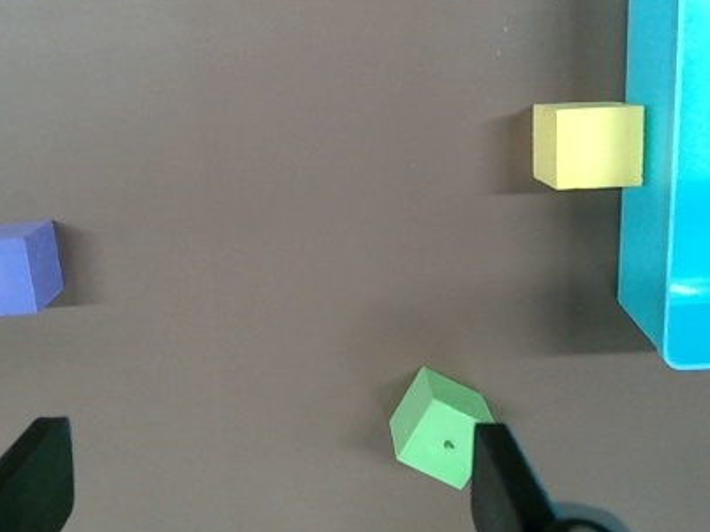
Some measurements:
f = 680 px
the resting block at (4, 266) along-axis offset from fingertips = 351 millimetres
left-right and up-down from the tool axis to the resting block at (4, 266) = Left 228 millimetres / down 40 millimetres
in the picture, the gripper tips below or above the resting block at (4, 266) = Below
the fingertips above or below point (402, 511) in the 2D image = Above
